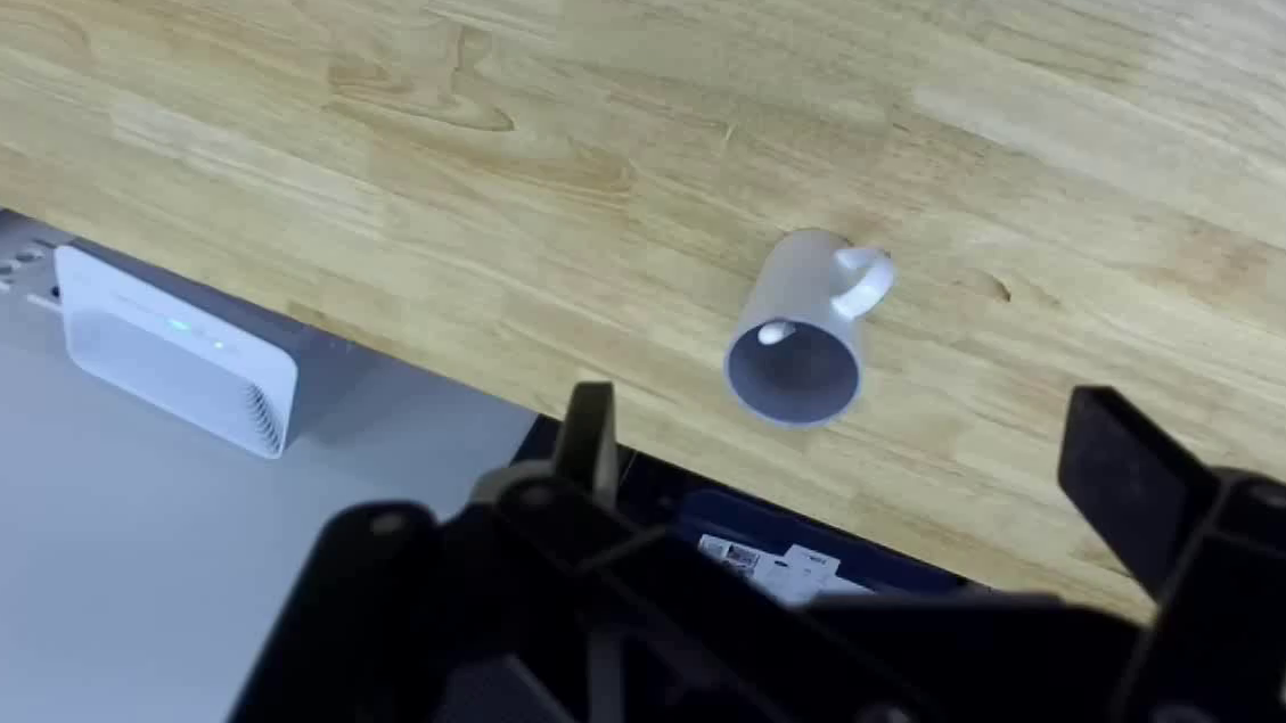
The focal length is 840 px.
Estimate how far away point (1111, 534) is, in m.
0.142
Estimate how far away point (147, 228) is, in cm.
75.0
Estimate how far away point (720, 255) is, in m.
0.623
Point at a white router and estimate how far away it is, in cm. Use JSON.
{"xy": [175, 347], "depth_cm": 115.2}
